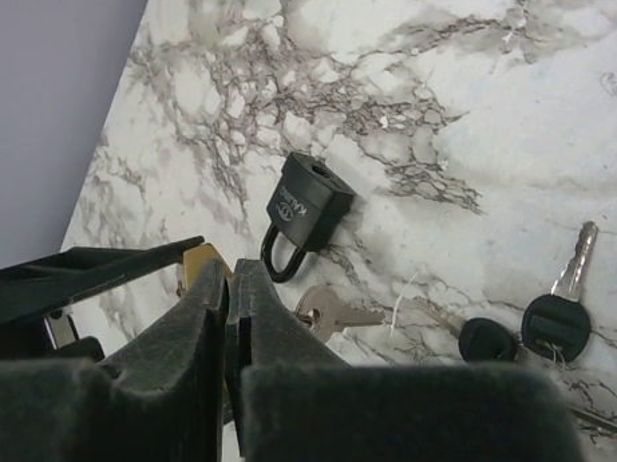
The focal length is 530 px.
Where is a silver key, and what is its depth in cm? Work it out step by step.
Pixel: (569, 285)
Endpoints: (565, 298), (585, 223)
Apparent size = √((585 - 565)² + (298 - 223)²) = 78 px
True size ≈ 3.5 cm
Distance from the camera = focal length × true size / apparent size = 530 × 3.5 / 78 = 23.8 cm
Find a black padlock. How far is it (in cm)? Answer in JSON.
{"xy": [311, 200], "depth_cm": 33.9}
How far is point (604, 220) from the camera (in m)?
0.231
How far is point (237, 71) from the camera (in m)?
0.484
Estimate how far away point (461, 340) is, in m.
0.265
